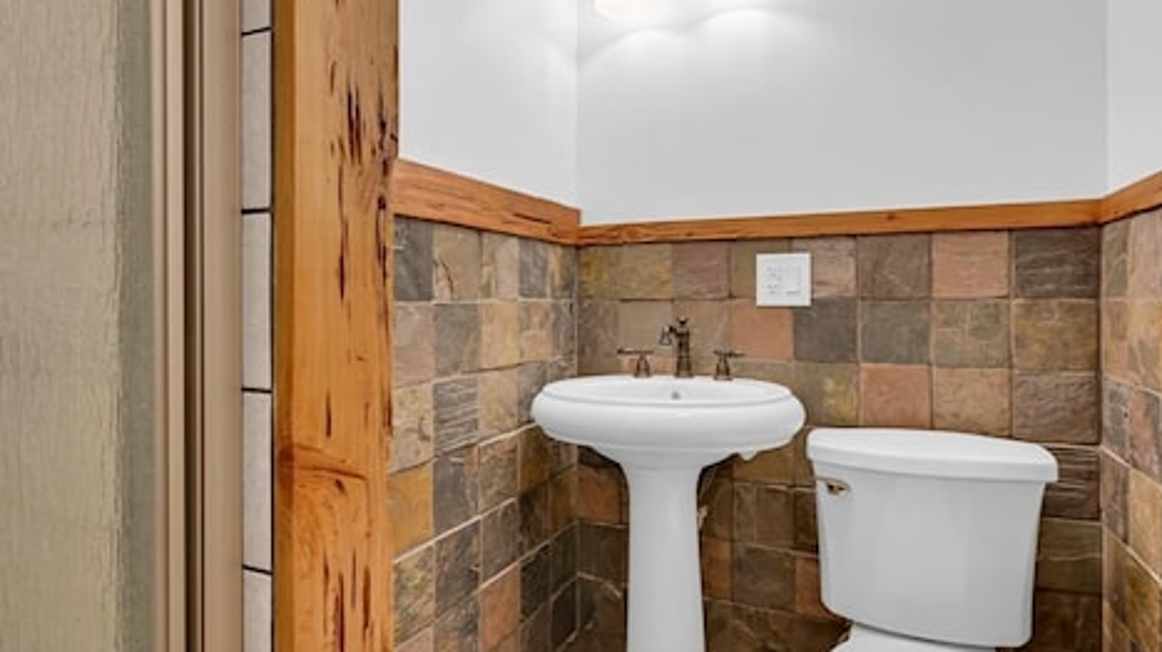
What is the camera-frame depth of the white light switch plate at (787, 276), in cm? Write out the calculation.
Edge pixels: (755, 279), (812, 279)
Physical span across the line of sight ≈ 14.0 cm
Apparent span = 812 - 755 = 57 px
Focal length ≈ 670 px
Distance = focal length × physical span / apparent span = 670 × 14.0 / 57 = 164.6 cm
